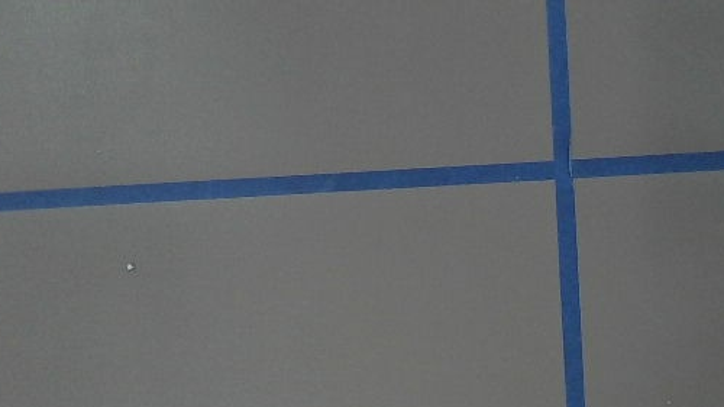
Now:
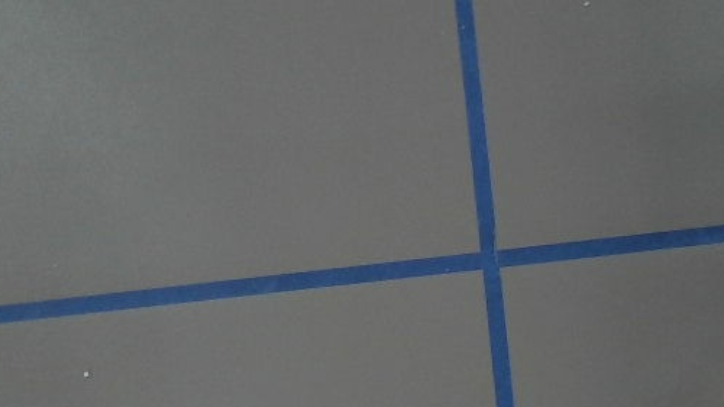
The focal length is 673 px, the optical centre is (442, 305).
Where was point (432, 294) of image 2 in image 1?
[500, 202]
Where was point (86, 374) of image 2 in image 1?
[129, 265]
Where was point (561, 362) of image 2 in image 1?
[633, 282]
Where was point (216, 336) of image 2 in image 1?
[269, 235]
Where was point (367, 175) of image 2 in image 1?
[437, 72]
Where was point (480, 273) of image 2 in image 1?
[551, 182]
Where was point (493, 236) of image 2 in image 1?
[567, 146]
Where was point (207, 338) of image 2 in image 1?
[259, 236]
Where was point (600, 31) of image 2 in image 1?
out of view
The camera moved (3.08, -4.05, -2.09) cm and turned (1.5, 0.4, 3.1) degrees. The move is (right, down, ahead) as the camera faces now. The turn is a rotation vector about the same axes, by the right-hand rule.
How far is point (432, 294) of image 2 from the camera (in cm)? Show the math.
Same point in image 1: (500, 202)
Lens distortion: small
Corrected for the turn = (500, 202) rotated by (-1.5, -0.4, -3.1) degrees = (490, 217)
Parallax in y = 217 - 294 = -77 px
Pixels from centre = 217 - 305 = -88 px
Depth = (focal length * move down - pixels from centre * move ahead) / parallax = (673 * (-4.05) - (-88) * (-2.09)) / (-77) = (-2725.65 - 183.92) / (-77) = -2909.57 / (-77) = 37.8 cm
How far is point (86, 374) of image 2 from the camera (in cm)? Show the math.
Same point in image 1: (129, 265)
Lens distortion: small
Corrected for the turn = (129, 265) rotated by (-1.5, -0.4, -3.1) degrees = (122, 300)
Parallax in y = 300 - 374 = -74 px
Pixels from centre = 300 - 305 = -5 px
Depth = (focal length * move down - pixels from centre * move ahead) / parallax = (673 * (-4.05) - (-5) * (-2.09)) / (-74) = (-2725.65 - 10.45) / (-74) = -2736.1 / (-74) = 37.0 cm
